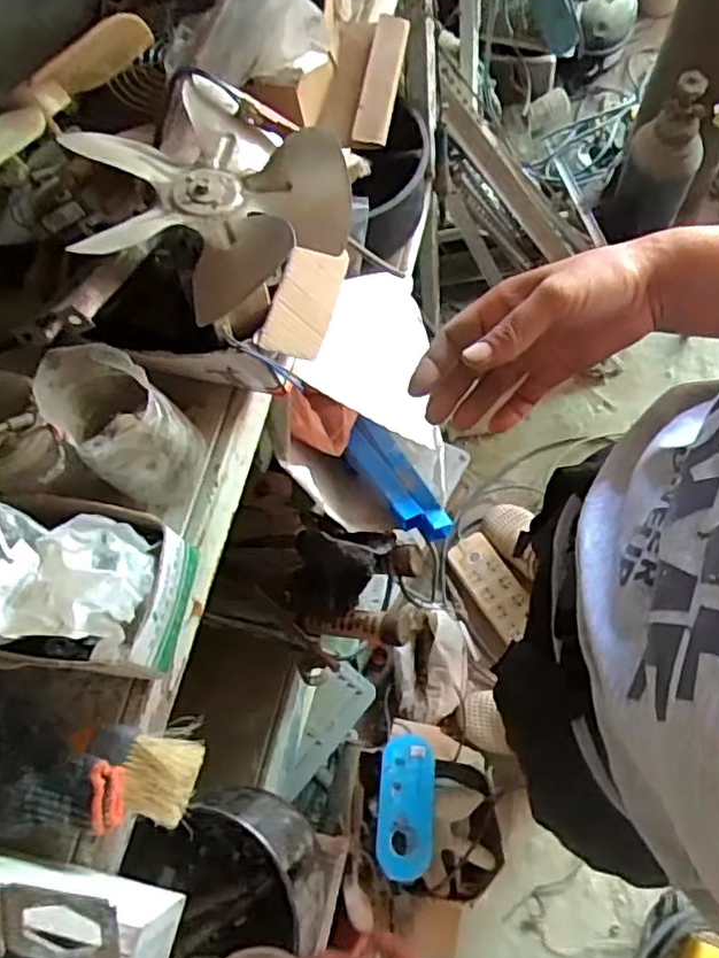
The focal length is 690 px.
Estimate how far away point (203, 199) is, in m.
0.383
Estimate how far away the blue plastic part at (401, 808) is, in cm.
97.4
